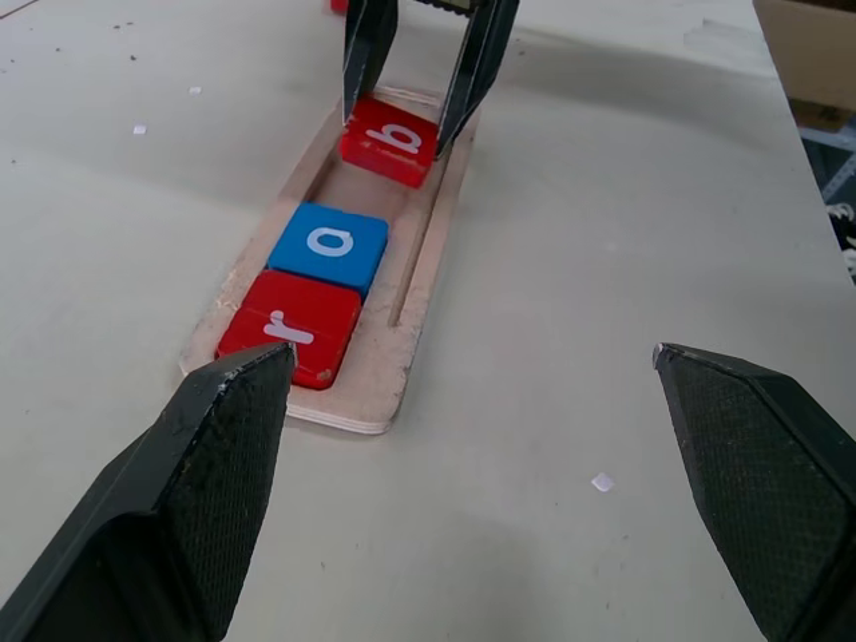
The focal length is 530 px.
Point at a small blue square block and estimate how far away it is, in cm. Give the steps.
Position in the image: (335, 246)
Edges: (285, 230), (379, 261)
Apparent size = √((379 - 285)² + (261 - 230)²) = 99 px
Physical size ≈ 3.2 cm
Distance = focal length · physical size / apparent size = 530 · 3.2 / 99 = 17.1 cm
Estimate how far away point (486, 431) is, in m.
0.143
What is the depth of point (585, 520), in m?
0.132
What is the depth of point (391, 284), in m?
0.163
